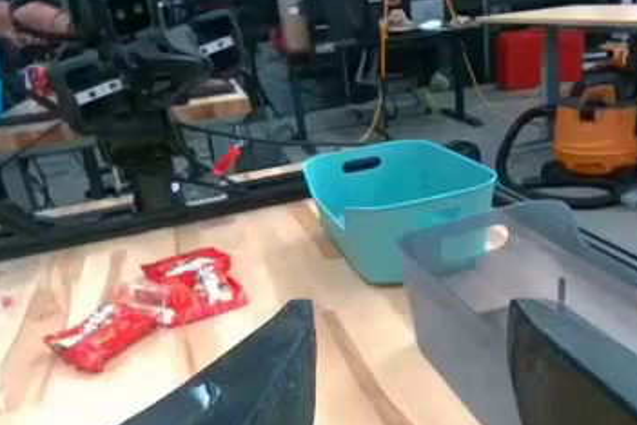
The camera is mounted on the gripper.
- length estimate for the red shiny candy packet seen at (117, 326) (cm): 7.0
